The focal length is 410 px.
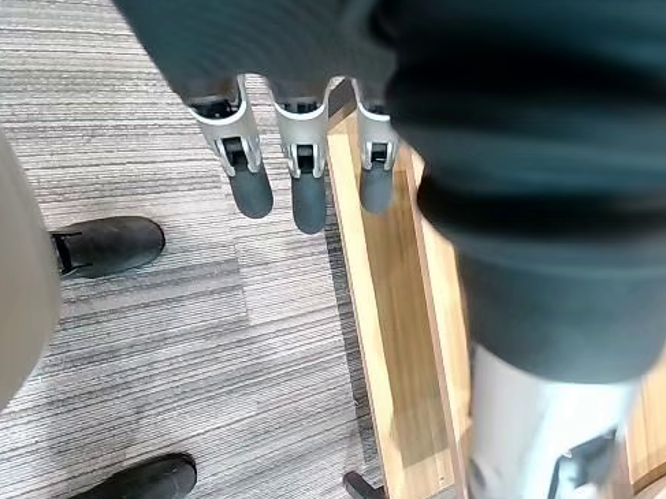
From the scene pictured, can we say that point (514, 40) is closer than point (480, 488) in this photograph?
Yes

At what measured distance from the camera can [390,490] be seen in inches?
21.78

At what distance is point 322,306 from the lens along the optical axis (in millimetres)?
607

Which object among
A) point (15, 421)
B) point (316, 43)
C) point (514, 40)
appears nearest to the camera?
point (514, 40)

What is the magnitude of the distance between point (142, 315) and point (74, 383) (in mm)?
106

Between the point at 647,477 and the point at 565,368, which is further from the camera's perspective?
the point at 647,477

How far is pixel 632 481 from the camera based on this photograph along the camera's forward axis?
0.23m

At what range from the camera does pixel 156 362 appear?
1.697 ft

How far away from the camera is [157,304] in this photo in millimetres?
520

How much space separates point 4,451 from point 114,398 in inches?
4.63

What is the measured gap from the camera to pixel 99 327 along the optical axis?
1.622 feet

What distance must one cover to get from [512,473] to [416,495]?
0.58m

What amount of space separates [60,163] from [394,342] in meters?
0.45

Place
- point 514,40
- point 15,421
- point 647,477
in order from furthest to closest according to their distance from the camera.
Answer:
point 15,421
point 647,477
point 514,40

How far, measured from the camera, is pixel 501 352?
2.59 inches

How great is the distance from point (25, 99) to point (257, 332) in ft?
1.23

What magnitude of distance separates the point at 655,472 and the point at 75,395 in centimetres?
55.1

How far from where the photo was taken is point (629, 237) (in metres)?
0.05

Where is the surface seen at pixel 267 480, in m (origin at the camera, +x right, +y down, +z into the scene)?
(-0.091, 0.326, 0.567)

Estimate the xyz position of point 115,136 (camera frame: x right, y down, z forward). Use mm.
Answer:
(-256, -134, 508)

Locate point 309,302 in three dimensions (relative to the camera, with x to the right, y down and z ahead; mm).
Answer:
(-32, 77, 599)

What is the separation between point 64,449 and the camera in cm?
47.7

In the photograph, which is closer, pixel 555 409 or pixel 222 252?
pixel 555 409
